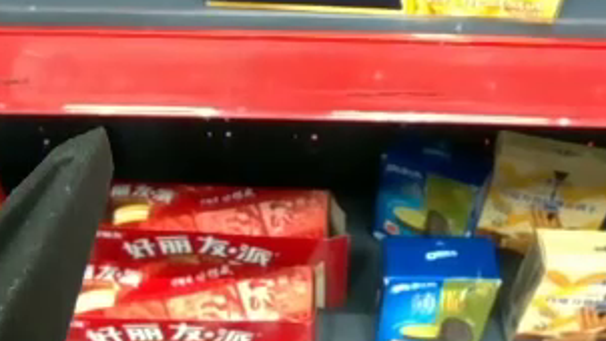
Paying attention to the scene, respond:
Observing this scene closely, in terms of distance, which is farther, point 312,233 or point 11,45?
point 312,233

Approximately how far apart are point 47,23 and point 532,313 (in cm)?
44.5

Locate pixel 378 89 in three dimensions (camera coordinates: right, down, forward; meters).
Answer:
(0.031, -0.034, 0.279)

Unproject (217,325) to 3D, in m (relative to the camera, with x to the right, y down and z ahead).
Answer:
(-0.065, 0.119, 0.511)

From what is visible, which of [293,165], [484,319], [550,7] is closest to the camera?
[550,7]

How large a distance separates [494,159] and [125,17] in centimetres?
36.9

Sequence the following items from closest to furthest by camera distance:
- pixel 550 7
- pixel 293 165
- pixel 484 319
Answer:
pixel 550 7 < pixel 484 319 < pixel 293 165

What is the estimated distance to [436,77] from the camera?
0.903ft

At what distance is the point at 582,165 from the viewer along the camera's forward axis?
0.55 meters

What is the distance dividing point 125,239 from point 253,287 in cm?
12.8

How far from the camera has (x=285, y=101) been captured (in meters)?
0.28

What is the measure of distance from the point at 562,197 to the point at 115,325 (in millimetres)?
384

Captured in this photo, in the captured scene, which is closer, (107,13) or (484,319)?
(107,13)

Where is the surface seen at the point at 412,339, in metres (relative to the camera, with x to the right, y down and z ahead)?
(0.093, 0.145, 0.564)

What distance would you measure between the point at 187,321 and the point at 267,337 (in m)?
0.06

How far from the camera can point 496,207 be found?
1.901 feet

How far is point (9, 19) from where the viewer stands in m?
0.28

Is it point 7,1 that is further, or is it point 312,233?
point 312,233

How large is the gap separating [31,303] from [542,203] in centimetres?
53.9

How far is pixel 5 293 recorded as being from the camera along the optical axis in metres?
0.09

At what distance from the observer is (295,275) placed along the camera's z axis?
52.7 cm

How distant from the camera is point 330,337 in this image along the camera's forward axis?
61.1 cm

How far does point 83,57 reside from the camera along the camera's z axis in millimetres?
280
